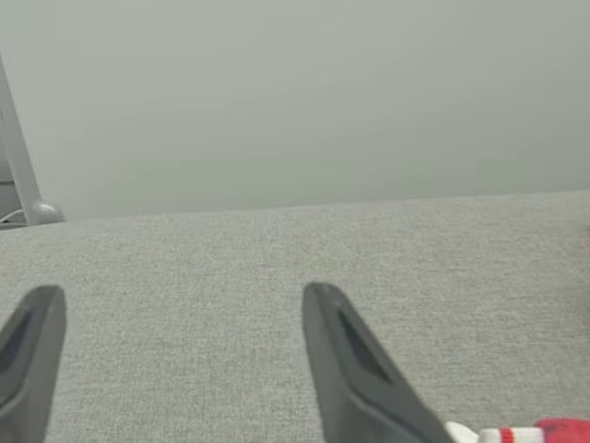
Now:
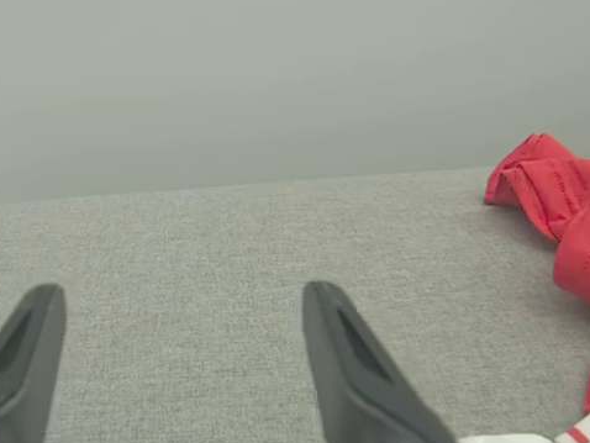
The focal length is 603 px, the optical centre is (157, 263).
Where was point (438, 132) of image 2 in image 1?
[532, 145]
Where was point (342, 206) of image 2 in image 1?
[440, 235]
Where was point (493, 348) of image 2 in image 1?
out of view
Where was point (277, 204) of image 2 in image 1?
[370, 230]
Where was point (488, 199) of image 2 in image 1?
out of view
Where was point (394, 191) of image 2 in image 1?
[495, 219]
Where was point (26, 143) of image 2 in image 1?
[103, 153]
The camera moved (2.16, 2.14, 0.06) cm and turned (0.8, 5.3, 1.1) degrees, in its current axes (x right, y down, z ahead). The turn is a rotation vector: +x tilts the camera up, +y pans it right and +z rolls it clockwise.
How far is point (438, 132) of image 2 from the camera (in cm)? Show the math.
Same point in image 1: (532, 145)
Lens distortion: small
Corrected for the turn = (532, 145) rotated by (-0.8, -5.3, -1.1) degrees = (456, 153)
Parallax in y = 153 - 132 = 21 px
Pixels from centre = 153 - 263 = -110 px
Depth = (focal length * move down - pixels from centre * move ahead) / parallax = (603 * 2.14 - (-110) * 0.06) / 21 = (1290.42 - (-6.6)) / 21 = 1297.02 / 21 = 61.8 cm
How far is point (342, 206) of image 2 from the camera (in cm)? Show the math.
Same point in image 1: (440, 235)
Lens distortion: small
Corrected for the turn = (440, 235) rotated by (-0.8, -5.3, -1.1) degrees = (374, 240)
Parallax in y = 240 - 206 = 34 px
Pixels from centre = 240 - 263 = -23 px
Depth = (focal length * move down - pixels from centre * move ahead) / parallax = (603 * 2.14 - (-23) * 0.06) / 34 = (1290.42 - (-1.38)) / 34 = 1291.8 / 34 = 38.0 cm
